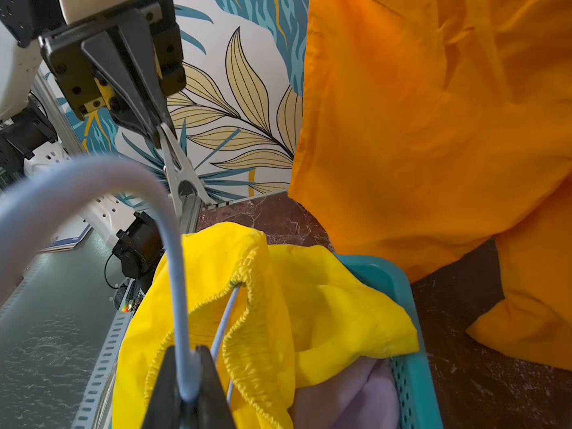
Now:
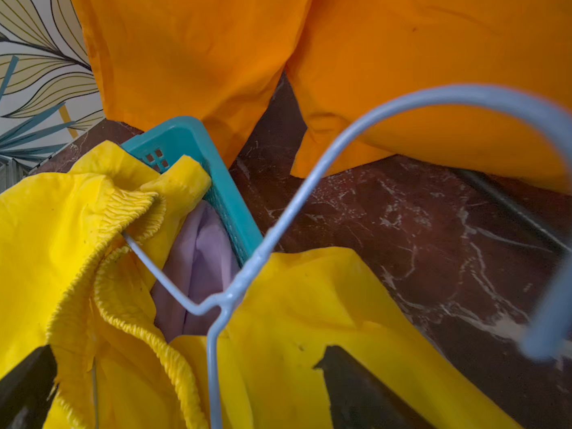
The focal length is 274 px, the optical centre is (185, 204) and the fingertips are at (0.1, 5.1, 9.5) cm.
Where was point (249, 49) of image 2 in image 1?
[457, 205]
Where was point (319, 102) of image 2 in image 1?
[527, 283]
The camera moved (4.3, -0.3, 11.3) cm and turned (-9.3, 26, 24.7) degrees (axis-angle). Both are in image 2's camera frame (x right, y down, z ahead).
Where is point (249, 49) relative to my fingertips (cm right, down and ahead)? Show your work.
Same point in image 1: (457, 205)
Lens distortion: small, but non-square pixels can throw off triangulation
Depth by eye ≈ 27.1 cm
Right of the camera ≈ 6.3 cm
Down from the camera ≈ -14.3 cm
Offset = (right, down, depth) - fingertips = (6.3, -14.3, 27.1) - (0.1, 5.1, 9.5) = (6.2, -19.4, 17.6) cm
Would the fingertips close on that exact spot? no
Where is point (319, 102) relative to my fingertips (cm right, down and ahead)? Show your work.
Same point in image 1: (527, 283)
Lens distortion: small, but non-square pixels can throw off triangulation
Depth by eye ≈ 26.4 cm
Right of the camera ≈ 12.9 cm
Down from the camera ≈ -9.2 cm
Offset = (right, down, depth) - fingertips = (12.9, -9.2, 26.4) - (0.1, 5.1, 9.5) = (12.8, -14.3, 16.9) cm
Would the fingertips close on that exact spot? no
